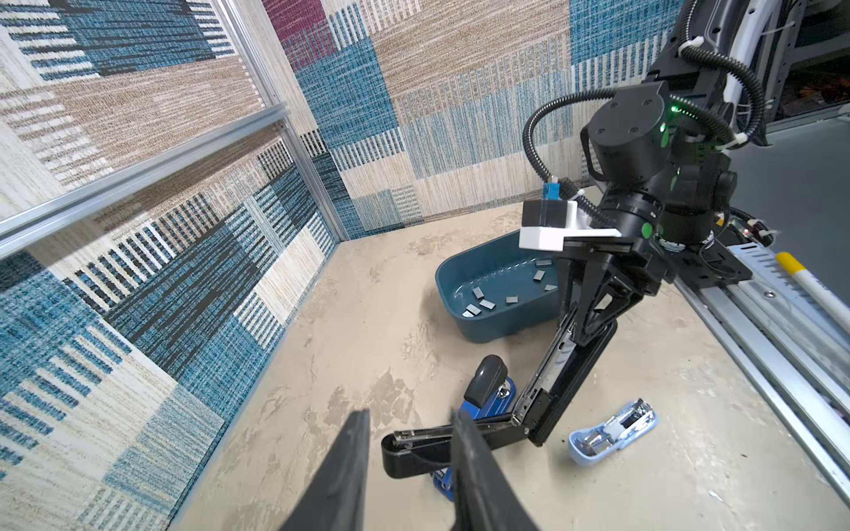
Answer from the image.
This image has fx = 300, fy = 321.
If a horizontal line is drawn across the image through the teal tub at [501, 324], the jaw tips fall below it.
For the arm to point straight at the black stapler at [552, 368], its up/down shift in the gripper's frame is 14 centimeters down.
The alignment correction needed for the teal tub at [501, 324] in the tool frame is 14 centimeters right and 19 centimeters down.
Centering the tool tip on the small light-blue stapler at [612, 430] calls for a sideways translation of 22 centimeters right.
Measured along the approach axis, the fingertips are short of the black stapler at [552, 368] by 16 centimeters.
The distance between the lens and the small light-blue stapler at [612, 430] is 31 centimeters.
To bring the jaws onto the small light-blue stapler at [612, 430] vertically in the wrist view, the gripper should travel 21 centimeters down.
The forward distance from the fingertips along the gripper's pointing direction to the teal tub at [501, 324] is 29 centimeters.
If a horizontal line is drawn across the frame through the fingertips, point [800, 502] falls below it.
